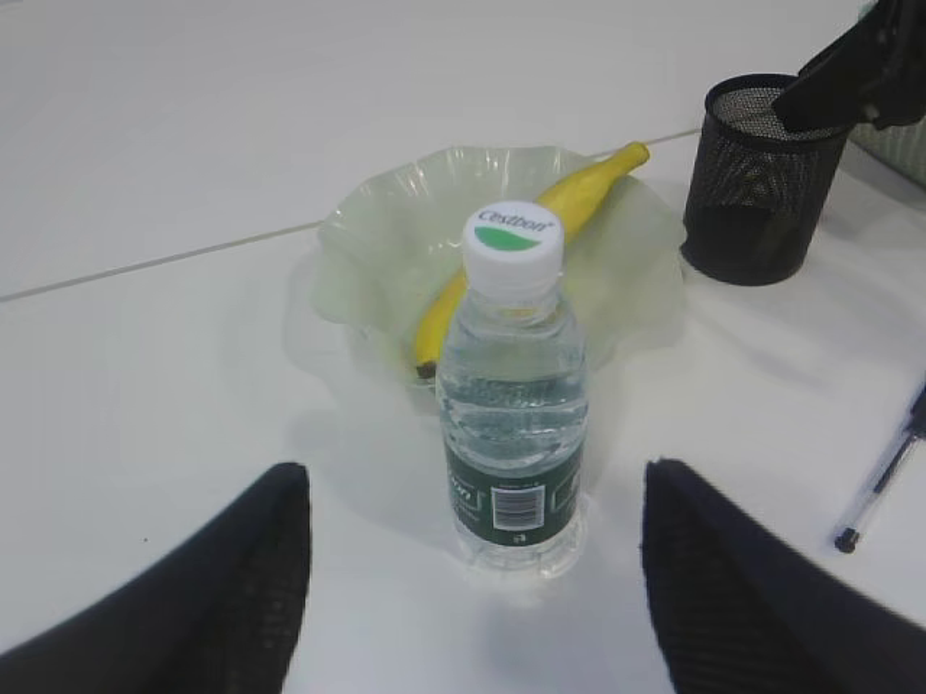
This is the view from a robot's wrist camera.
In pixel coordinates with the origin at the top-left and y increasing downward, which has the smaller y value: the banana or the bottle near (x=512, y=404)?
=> The banana
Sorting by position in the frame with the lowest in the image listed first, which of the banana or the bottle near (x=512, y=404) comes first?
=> The bottle
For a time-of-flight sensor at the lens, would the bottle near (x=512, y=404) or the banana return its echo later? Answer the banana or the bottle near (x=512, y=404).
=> The banana
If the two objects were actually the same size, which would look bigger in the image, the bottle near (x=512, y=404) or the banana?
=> The bottle
